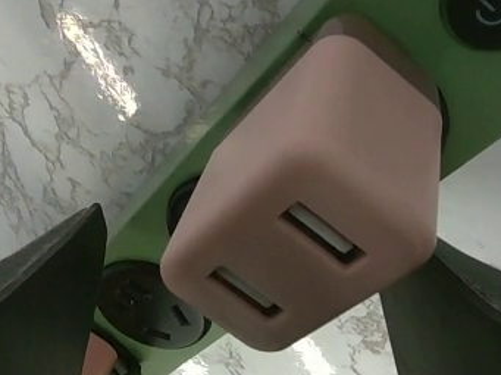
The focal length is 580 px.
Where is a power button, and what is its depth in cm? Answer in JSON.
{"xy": [491, 8], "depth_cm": 10.1}
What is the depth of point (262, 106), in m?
0.102
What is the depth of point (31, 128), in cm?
19.1
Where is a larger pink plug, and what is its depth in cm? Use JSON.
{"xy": [306, 184], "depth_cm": 7.4}
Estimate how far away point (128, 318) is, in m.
0.175
